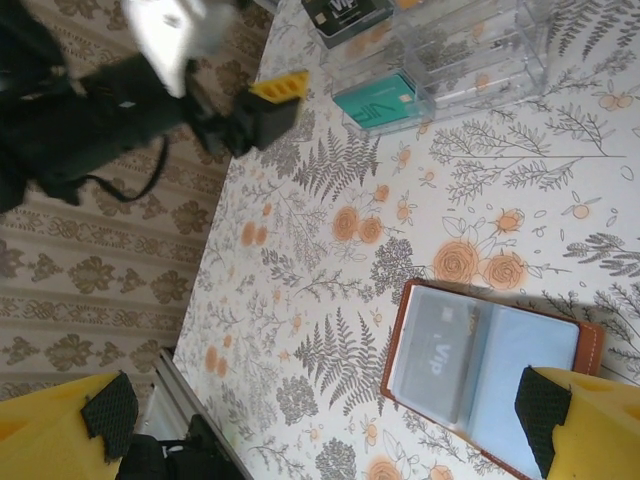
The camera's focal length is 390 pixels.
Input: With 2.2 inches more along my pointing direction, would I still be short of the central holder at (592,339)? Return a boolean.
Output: True
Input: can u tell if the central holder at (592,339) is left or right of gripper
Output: Right.
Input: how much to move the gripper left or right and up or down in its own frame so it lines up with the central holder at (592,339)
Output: 6.1 inches right; 2.9 inches down.
